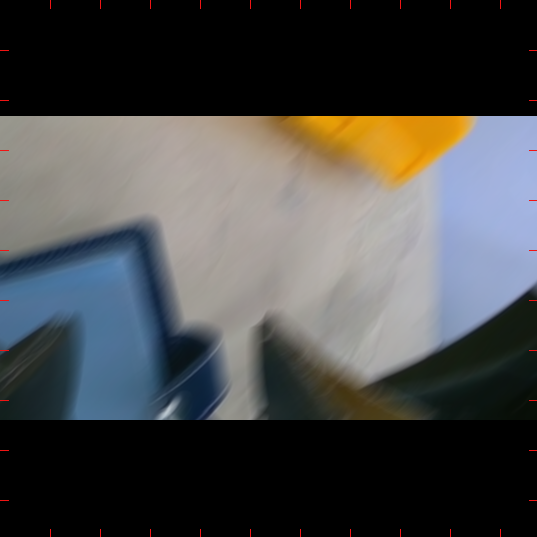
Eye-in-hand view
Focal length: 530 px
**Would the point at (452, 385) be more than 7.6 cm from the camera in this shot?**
yes

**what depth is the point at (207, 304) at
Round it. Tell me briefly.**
Looking through the camera, the point at (207, 304) is about 28 cm away.

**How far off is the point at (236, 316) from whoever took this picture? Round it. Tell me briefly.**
The z-distance from the camera to the point at (236, 316) is 30 cm.

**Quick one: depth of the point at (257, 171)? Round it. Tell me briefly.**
The camera sees the point at (257, 171) at a depth of 31 cm.

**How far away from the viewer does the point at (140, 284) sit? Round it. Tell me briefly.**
The point at (140, 284) lies at roughly 17 cm from the camera.

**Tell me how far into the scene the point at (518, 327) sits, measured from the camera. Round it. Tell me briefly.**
The point at (518, 327) has a depth from the camera of 19 cm.

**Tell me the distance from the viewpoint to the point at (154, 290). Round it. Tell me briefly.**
Seen from the camera, the point at (154, 290) lies at a depth of 17 cm.

